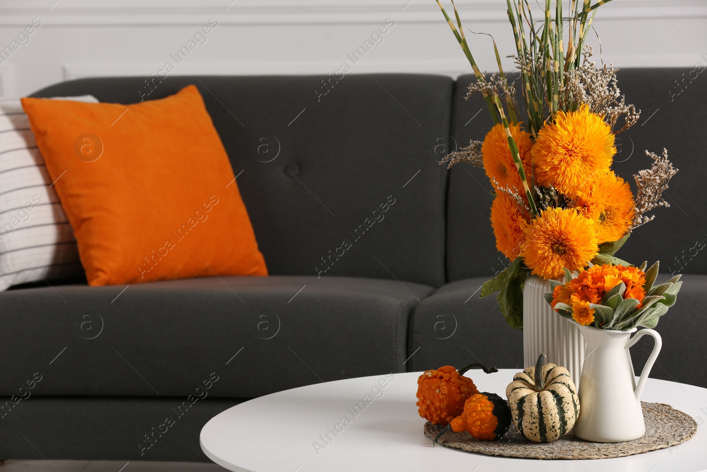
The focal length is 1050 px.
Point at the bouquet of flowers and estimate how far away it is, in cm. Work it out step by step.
Location: (614, 297)
Edge pixels: (545, 298), (677, 294)
Apparent size = √((677 − 545)² + (298 − 294)²) = 132 px
Physical size ≈ 16.8 cm
Distance = focal length × physical size ÷ apparent size = 1050 × 16.8 ÷ 132 = 133.6 cm
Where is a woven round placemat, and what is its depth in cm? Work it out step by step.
Location: (578, 449)
Edge pixels: (425, 434), (696, 429)
Apparent size = √((696 − 425)² + (434 − 429)²) = 271 px
Physical size ≈ 34.8 cm
Distance = focal length × physical size ÷ apparent size = 1050 × 34.8 ÷ 271 = 134.8 cm
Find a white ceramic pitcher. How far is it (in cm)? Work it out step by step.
Location: (611, 385)
Edge pixels: (606, 441), (618, 332)
Apparent size = √((618 − 606)² + (441 − 332)²) = 110 px
Physical size ≈ 14.2 cm
Distance = focal length × physical size ÷ apparent size = 1050 × 14.2 ÷ 110 = 135.5 cm
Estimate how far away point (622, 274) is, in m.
1.34
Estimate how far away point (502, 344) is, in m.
2.00
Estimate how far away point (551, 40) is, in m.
1.43
